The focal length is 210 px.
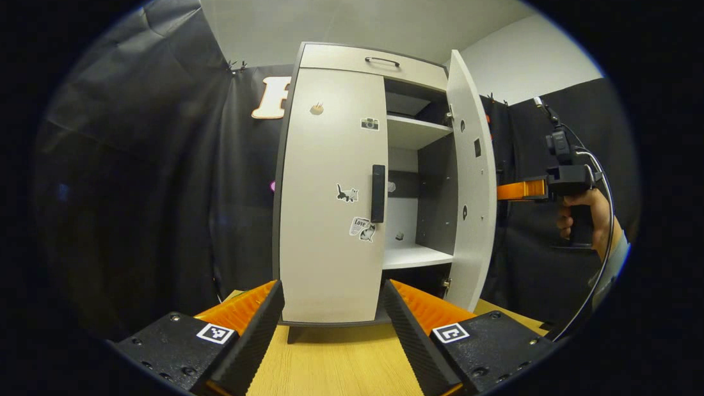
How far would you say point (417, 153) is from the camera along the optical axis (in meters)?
0.809

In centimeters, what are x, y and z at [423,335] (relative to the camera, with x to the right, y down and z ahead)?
(3.6, 7.4, 7.2)

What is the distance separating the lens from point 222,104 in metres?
0.767

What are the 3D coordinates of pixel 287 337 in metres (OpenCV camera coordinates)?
(-0.198, 0.530, 0.505)

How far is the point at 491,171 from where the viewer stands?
36.1 centimetres

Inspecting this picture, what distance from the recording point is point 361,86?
0.486 metres

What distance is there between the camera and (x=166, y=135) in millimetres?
417

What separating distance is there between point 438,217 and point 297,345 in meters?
0.672

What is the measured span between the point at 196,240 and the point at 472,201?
100.0cm

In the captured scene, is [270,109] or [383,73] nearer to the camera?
[383,73]

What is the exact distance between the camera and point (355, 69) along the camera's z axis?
48.6 cm

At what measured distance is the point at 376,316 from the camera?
19.91 inches

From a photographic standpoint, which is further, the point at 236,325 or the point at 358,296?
the point at 358,296

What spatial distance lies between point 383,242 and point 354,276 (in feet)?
0.393

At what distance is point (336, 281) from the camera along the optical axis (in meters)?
0.466

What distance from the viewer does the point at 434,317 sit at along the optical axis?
0.089 metres

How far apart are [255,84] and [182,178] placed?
0.659m

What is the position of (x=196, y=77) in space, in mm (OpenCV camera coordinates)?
(-575, -518, 469)

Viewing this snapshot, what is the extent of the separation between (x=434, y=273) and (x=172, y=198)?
951 millimetres

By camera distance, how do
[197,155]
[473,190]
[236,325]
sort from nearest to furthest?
[236,325] < [473,190] < [197,155]

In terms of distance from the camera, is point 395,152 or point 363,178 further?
point 395,152

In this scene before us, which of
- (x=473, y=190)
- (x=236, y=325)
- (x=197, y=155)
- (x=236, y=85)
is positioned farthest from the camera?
(x=236, y=85)

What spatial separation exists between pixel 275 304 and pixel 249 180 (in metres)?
0.834
